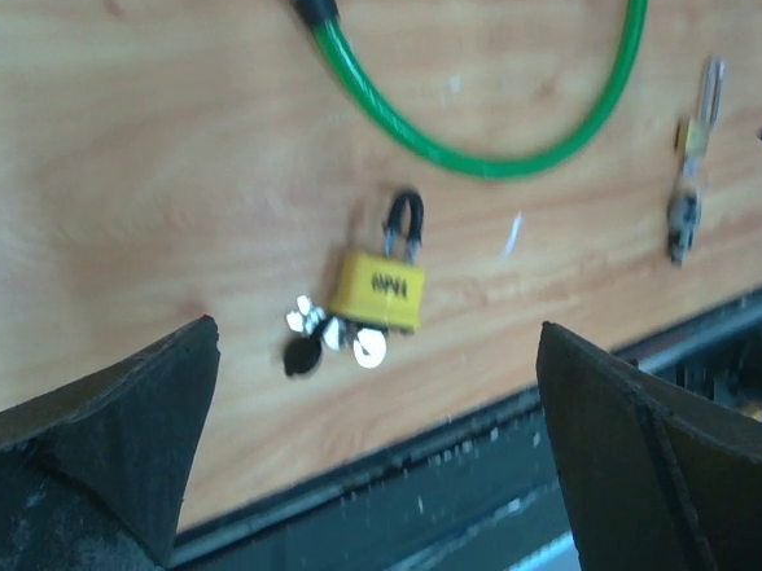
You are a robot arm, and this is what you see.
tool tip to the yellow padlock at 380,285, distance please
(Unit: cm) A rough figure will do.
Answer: Approximately 15 centimetres
